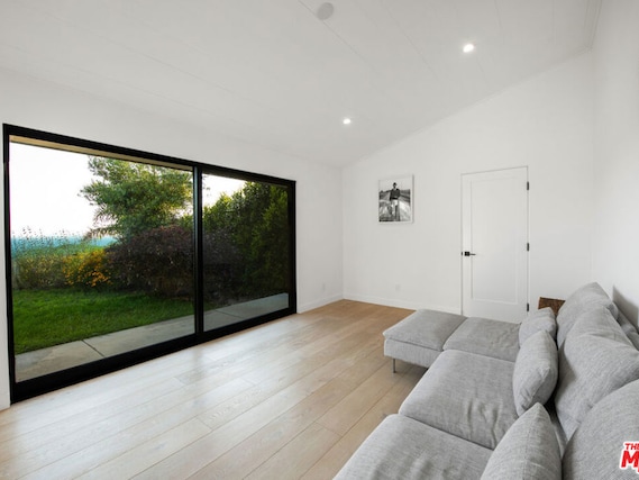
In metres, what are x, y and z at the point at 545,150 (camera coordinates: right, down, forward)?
(2.81, -1.12, 3.86)

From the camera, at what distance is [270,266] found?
4574 millimetres

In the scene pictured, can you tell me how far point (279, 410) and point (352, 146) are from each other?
151 inches

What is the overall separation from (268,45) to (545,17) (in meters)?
2.51

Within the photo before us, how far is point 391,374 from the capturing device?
2.76 m

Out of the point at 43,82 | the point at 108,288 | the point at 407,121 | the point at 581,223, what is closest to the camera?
the point at 43,82

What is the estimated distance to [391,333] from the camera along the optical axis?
2760 millimetres

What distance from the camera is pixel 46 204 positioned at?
255 centimetres

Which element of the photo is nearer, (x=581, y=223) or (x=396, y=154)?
(x=581, y=223)

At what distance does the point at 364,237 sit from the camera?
546 cm

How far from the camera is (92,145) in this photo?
105 inches

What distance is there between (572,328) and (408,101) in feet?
10.0

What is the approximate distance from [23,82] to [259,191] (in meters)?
2.57

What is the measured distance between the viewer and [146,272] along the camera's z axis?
3205 mm

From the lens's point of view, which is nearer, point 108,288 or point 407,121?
point 108,288

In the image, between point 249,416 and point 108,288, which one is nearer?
point 249,416

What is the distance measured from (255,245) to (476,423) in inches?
135

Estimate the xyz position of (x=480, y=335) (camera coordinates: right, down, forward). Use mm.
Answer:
(1315, 782, 2531)

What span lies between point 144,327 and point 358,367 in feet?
7.73

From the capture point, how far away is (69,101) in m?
2.50

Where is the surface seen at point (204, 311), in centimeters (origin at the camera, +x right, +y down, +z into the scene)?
(-135, 84, 357)

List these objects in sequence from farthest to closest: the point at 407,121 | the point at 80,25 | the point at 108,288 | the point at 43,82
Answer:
1. the point at 407,121
2. the point at 108,288
3. the point at 43,82
4. the point at 80,25

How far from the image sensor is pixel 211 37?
2.24m
